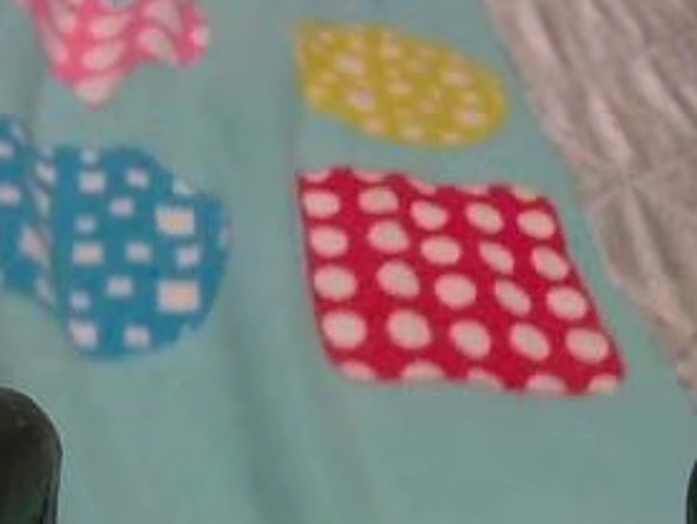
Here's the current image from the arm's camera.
**Calculate the distance from the cloth at 340,424 to the point at 333,500. (Unit: cm) Spell it out.**
four centimetres

**Is the cloth at 340,424 or is the point at 220,51 the farther one from the camera?**
the point at 220,51

**camera distance: the point at 650,411 less than the point at 220,28?**
yep

